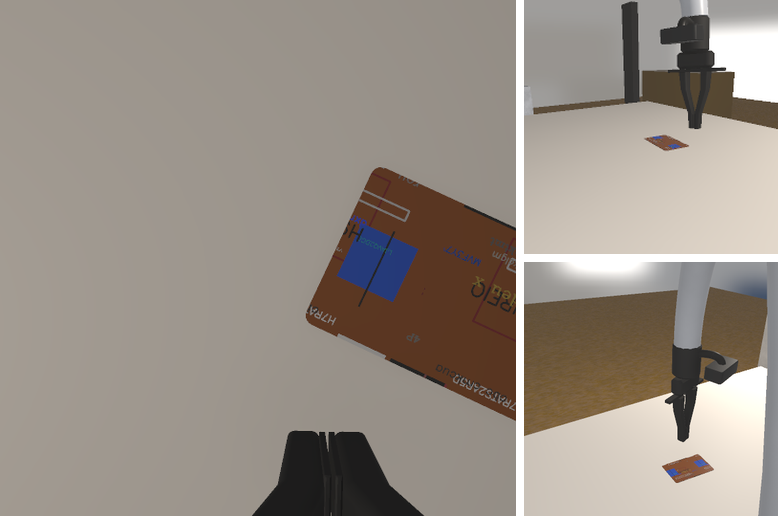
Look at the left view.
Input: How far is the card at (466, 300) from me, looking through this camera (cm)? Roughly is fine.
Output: The depth is 18 cm.
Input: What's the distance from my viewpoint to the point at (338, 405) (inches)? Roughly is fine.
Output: Depth: 7 in.
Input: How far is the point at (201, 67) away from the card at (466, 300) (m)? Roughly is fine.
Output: Approximately 0.11 m.
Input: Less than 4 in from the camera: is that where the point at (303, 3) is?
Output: No.
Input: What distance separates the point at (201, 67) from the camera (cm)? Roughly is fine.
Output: 18 cm from the camera.
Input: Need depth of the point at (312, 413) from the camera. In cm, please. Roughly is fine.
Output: That's 18 cm.
